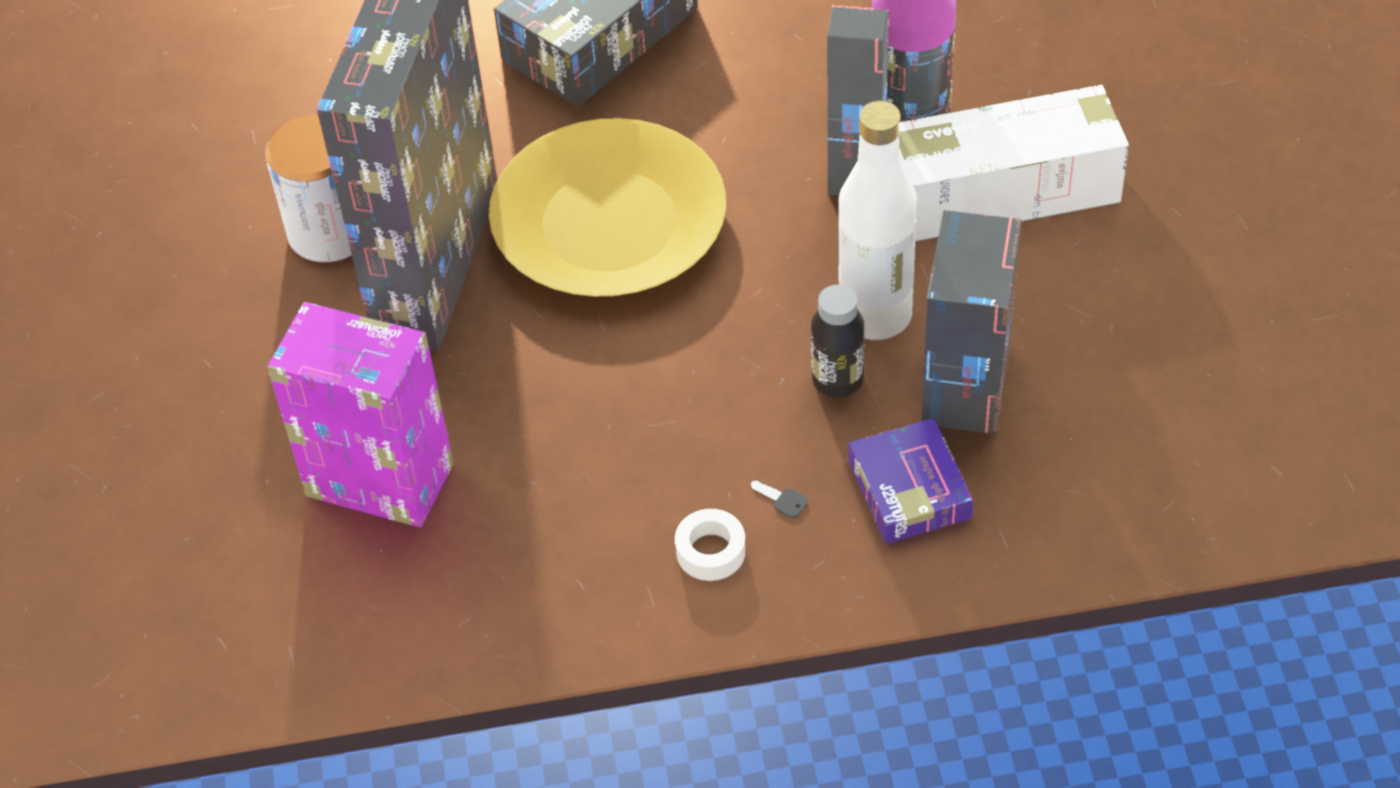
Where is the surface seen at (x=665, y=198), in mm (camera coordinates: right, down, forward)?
(-30, -168, 2075)

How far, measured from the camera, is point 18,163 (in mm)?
2140

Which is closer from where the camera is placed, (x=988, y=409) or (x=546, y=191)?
(x=988, y=409)

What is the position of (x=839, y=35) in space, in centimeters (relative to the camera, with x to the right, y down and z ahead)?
(11.1, -28.5, 192.5)

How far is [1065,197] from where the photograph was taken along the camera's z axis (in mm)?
2034

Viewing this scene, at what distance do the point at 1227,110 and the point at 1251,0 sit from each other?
0.142m

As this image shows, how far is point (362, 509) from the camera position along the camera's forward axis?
6.202ft

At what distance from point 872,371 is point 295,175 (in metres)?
0.495

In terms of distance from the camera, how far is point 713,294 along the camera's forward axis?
201.3cm

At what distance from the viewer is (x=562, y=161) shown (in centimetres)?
209.6

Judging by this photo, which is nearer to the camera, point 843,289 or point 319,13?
point 843,289

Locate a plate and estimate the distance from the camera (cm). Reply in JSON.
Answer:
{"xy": [607, 207], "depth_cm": 207.2}

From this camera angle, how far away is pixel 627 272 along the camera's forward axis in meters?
2.023

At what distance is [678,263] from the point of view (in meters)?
2.011

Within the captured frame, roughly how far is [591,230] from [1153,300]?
0.474 metres

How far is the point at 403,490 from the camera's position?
6.056ft

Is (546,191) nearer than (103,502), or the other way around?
(103,502)

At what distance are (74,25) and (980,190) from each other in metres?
0.866
